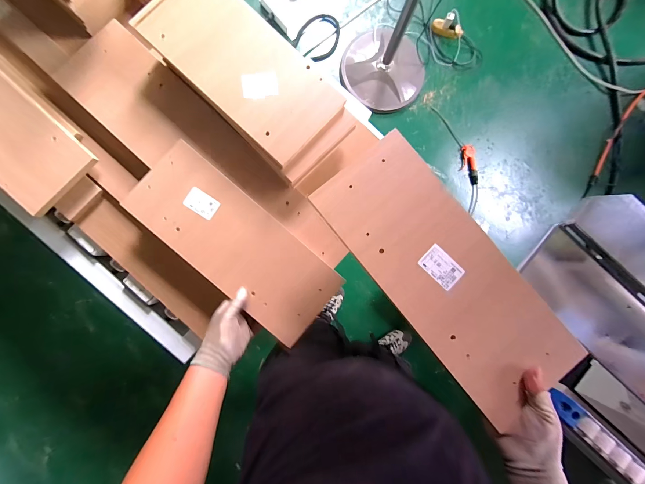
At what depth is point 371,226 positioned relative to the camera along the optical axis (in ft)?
1.355

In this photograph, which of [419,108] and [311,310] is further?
[419,108]

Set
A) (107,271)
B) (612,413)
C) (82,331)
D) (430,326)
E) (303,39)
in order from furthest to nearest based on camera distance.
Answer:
(303,39) > (82,331) > (612,413) > (107,271) > (430,326)

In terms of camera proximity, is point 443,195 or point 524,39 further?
point 524,39

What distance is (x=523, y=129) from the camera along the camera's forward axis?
1.495 m

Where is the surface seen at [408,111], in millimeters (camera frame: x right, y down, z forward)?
(442, -672, 1439)

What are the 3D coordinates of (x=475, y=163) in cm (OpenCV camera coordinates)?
(78.7, -40.3, 143.4)

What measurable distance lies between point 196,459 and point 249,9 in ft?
2.425

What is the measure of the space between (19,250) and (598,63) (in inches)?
117.35

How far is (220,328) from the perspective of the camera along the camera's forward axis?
0.481m

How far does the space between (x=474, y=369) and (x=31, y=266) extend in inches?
66.71

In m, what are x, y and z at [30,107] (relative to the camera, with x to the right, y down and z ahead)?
(-0.581, -0.269, 0.559)

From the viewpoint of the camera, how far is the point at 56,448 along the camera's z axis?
1.278 metres

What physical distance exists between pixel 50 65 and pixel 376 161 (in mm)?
707

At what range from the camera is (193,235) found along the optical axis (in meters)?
0.542

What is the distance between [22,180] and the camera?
0.553m

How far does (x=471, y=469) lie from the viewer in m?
0.306

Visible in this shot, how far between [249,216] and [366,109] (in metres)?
1.026

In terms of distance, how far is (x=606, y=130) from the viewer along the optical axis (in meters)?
1.504

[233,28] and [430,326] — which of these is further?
[233,28]

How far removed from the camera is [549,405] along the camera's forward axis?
1.238 ft

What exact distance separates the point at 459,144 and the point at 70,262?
1610mm

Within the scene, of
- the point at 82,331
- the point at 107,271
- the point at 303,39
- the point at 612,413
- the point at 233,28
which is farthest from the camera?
the point at 303,39
